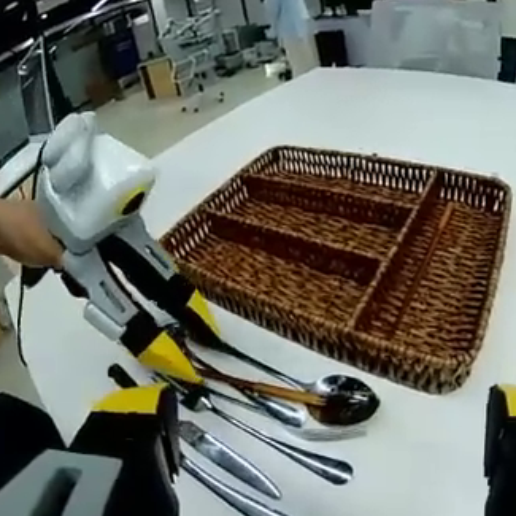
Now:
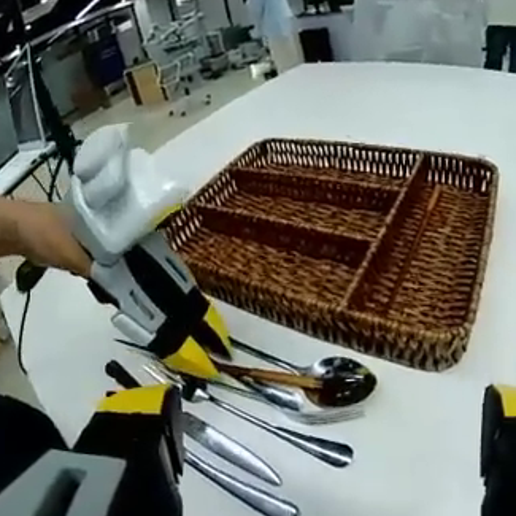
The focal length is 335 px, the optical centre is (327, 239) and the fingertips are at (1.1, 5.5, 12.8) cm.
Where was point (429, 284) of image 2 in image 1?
[437, 305]
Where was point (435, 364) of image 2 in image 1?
[439, 387]
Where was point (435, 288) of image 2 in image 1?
[443, 309]
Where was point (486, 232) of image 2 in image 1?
[497, 255]
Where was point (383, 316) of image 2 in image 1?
[390, 338]
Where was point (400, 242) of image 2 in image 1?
[410, 260]
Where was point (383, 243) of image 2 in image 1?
[393, 262]
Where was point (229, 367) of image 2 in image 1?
[233, 379]
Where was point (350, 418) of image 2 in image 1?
[351, 437]
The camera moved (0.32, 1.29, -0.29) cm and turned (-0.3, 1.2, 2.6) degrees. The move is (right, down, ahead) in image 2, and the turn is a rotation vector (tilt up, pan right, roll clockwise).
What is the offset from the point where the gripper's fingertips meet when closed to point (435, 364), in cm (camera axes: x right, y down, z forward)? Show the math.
Match in image 1: (439, 387)
Lens distortion: too large to triangulate
Depth ~ 23.8 cm
Right of the camera ~ 8.4 cm
Down from the camera ~ 9.7 cm
From the fingertips = (right, down, depth) - fingertips = (8.4, 9.7, 23.8) - (1.1, 5.5, 12.8) = (7.3, 4.2, 11.0) cm
Would the fingertips close on that exact spot? no
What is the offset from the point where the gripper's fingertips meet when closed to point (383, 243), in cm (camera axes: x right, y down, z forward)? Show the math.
Match in image 1: (393, 262)
Lens distortion: small
With the camera's turn undone = (393, 262) rotated by (0.3, -1.2, -2.6) degrees = (387, 257)
Disparity in y = 257 - 243 = 14 px
Pixels from centre = 257 - 239 = 18 px
Depth = (focal length * move down - pixels from centre * move ahead) / disparity = (335 * 1.29 - 18 * (-0.29)) / 14 = (432.15 - (-5.22)) / 14 = 437.37 / 14 = 31.2 cm
Right of the camera = (x - centre x) * depth / focal length = (383 - 327) * 31.2 / 335 = 5.2 cm
Down from the camera = (y - centre y) * depth / focal length = (243 - 239) * 31.2 / 335 = 0.4 cm
From the fingertips = (right, down, depth) - fingertips = (5.2, 0.4, 31.2) - (1.1, 5.5, 12.8) = (4.1, -5.1, 18.4) cm
Would the fingertips close on that exact spot? no
